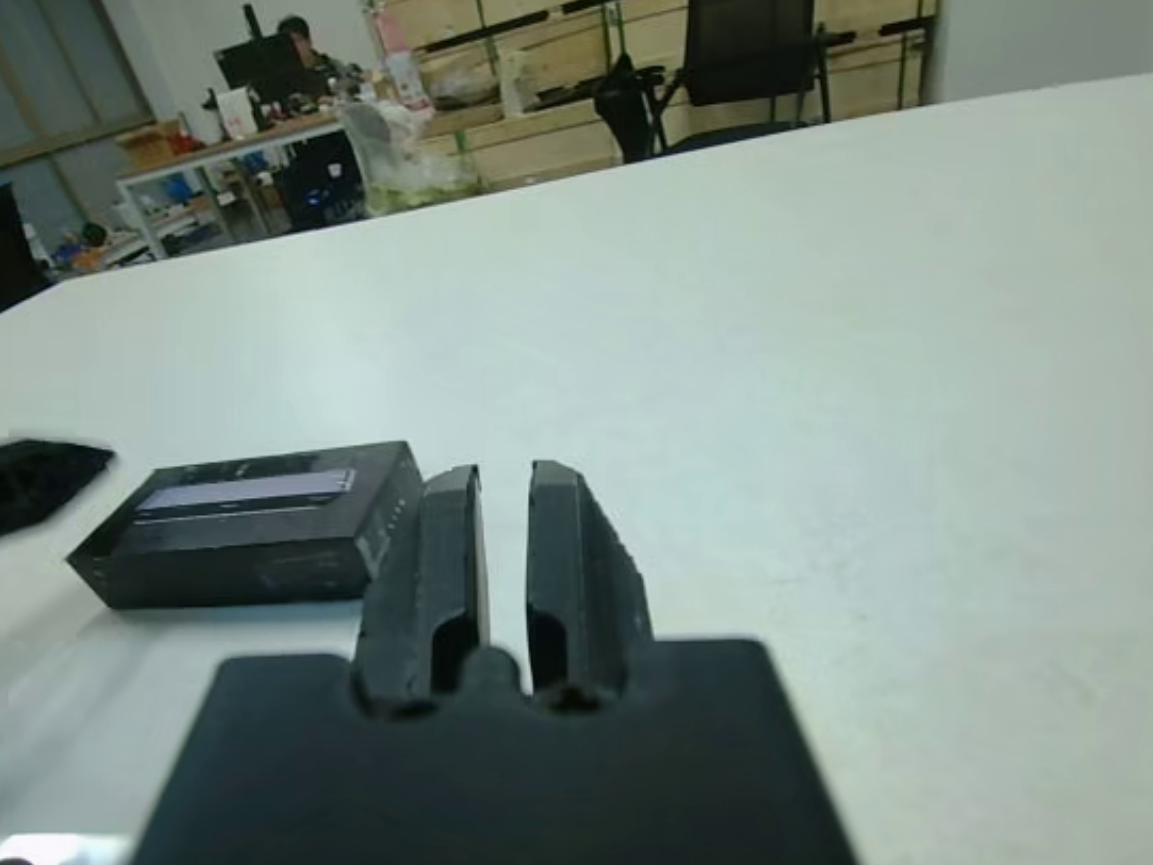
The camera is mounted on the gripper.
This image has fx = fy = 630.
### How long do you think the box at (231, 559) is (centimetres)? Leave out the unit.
11.4

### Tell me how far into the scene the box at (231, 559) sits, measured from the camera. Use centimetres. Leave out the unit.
20.2

